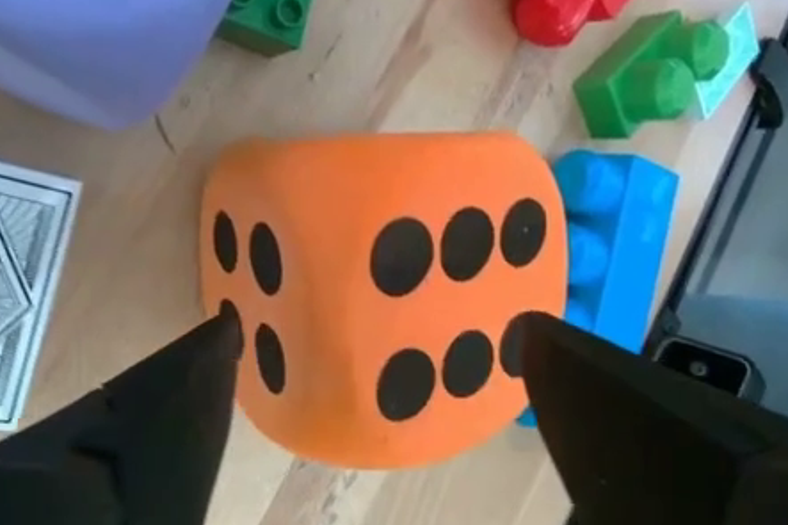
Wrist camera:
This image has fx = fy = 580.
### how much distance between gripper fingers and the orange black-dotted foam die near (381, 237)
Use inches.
Approximately 0.9 in.

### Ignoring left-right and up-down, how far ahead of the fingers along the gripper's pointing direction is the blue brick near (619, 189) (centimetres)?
Approx. 13.4 cm.

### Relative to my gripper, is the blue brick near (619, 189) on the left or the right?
That's right.

